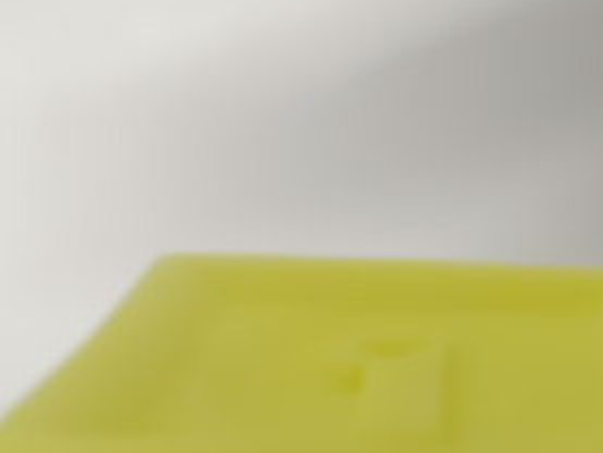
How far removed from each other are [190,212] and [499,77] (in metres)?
0.07

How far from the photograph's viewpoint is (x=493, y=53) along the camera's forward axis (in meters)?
0.22

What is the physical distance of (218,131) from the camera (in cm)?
23.3

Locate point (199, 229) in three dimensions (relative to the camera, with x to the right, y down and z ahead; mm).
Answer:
(-22, 1, 237)

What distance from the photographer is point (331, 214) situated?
0.769ft

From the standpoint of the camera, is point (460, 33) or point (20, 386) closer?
point (460, 33)

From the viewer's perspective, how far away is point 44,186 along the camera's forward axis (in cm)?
23.9

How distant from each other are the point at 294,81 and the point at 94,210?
0.166 feet

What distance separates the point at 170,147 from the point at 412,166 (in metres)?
0.05

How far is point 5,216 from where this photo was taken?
24.1cm

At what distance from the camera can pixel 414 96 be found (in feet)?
0.75

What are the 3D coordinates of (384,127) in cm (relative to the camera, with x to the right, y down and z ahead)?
(1.7, -2.0, 22.9)

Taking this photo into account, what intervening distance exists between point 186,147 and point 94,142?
0.062ft

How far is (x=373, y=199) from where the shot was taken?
23.3cm

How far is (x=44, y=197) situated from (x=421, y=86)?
0.08m

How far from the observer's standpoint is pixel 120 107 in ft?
0.77

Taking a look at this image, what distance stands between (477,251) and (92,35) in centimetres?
9.0

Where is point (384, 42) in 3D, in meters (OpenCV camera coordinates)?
(0.017, -0.037, 0.226)

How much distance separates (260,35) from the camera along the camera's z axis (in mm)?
228
